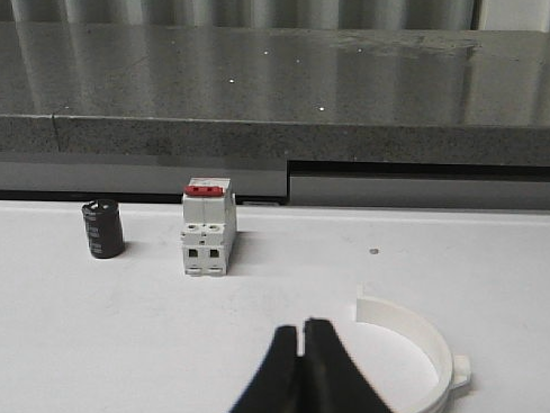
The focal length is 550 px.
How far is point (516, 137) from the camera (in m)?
0.53
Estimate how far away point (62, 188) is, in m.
0.59
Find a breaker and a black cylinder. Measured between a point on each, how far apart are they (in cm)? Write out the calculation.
Breaker: pixel (208, 198), depth ≈ 45.6 cm
Black cylinder: pixel (101, 215), depth ≈ 47.8 cm
Offset across the image ≈ 9.6 cm
Depth offset = 47.8 − 45.6 = 2.2 cm
Distance = √(offset across the image² + depth offset²) = √(9.6² + 2.2²) = 9.8 cm
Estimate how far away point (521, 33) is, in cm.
100.8
